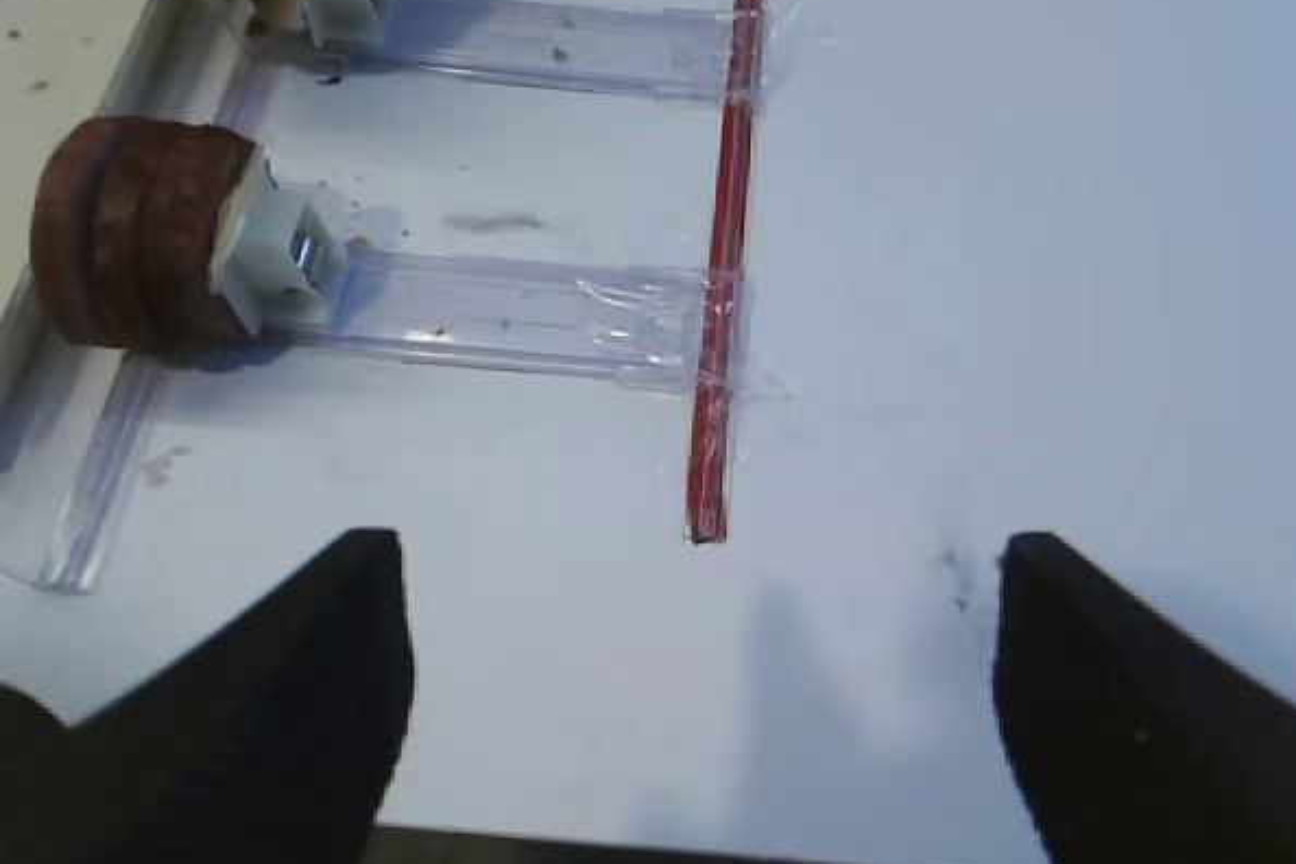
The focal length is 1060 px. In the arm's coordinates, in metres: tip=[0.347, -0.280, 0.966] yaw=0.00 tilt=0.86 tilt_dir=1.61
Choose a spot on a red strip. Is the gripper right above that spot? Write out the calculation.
Red strip: at (710, 450)
Spot straight below the gripper: (724, 758)
Error right in the image ≈ -0.004 m
Error up in the image ≈ 0.082 m
Image right, in the arm's axes = (cos(yaw), sin(yaw)) = (cos(0.00), sin(0.00)) = (1.000, 0.000)
Image up, in the arm's axes = (-sin(yaw), cos(yaw)) = (0.000, 1.000)
Move = error right × image right + error up × image up = -0.004 × (1.000, 0.000) + 0.082 × (0.000, 1.000) = (-0.004, 0.082) m
Goal = tip + move = (0.347, -0.280) + (-0.004, 0.082) = (0.343, -0.198) m
Length of the move = √((-0.004)² + 0.082²) = 0.082 m
Lined up (within 0.02 m)? 0.082 ≥ 0.02, so no
